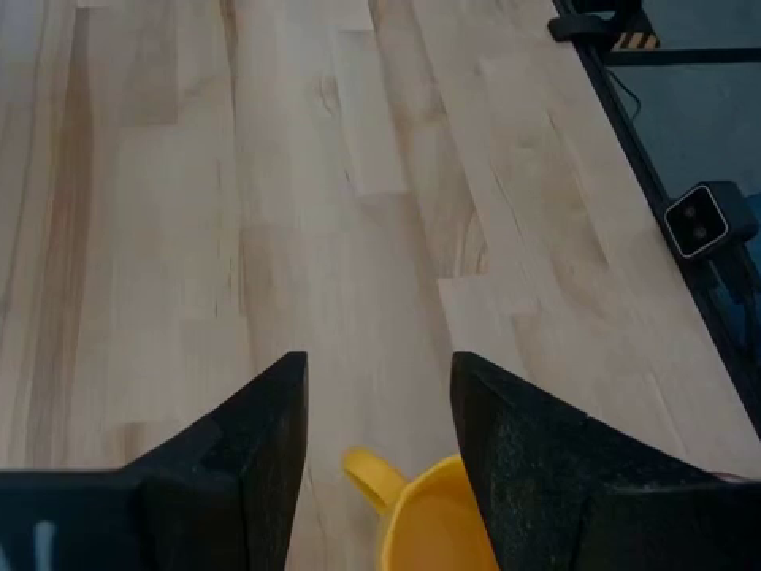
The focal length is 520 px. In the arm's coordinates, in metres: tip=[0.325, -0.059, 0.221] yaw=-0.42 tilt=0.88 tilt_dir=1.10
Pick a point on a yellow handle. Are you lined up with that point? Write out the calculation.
Yellow handle: at (374, 476)
Where the gripper would land, going straight down: (339, 515)
Gap right in the image ~ 0.013 m
Gap up in the image ~ 0.007 m
Image right, in the arm's axes = (cos(yaw), sin(yaw)) = (cos(-0.42), sin(-0.42)) = (0.913, -0.408)
Image up, in the arm's axes = (-sin(yaw), cos(yaw)) = (0.408, 0.913)
Move = gap right * image right + gap up * image up = 0.013 * (0.913, -0.408) + 0.007 * (0.408, 0.913) = (0.015, 0.001) m
New position = tip + move = (0.325, -0.059) + (0.015, 0.001) = (0.340, -0.058) m
Distance to move = sqrt(0.015**2 + 0.001**2) = 0.015 m
Lined up (within 0.02 m)? 0.015 < 0.02, so yes
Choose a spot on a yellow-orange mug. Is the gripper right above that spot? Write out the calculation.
Yellow-orange mug: at (435, 540)
Where the gripper would land, going straight down: (339, 515)
Gap right in the image ~ 0.055 m
Gap up in the image ~ -0.014 m
Image right, in the arm's axes = (cos(yaw), sin(yaw)) = (cos(-0.42), sin(-0.42)) = (0.913, -0.408)
Image up, in the arm's axes = (-sin(yaw), cos(yaw)) = (0.408, 0.913)
Move = gap right * image right + gap up * image up = 0.055 * (0.913, -0.408) + (-0.014) * (0.408, 0.913) = (0.045, -0.035) m
New position = tip + move = (0.325, -0.059) + (0.045, -0.035) = (0.370, -0.094) m
Distance to move = sqrt(0.045**2 + (-0.035)**2) = 0.057 m
Lined up (within 0.02 m)? 0.057 >= 0.02, so no
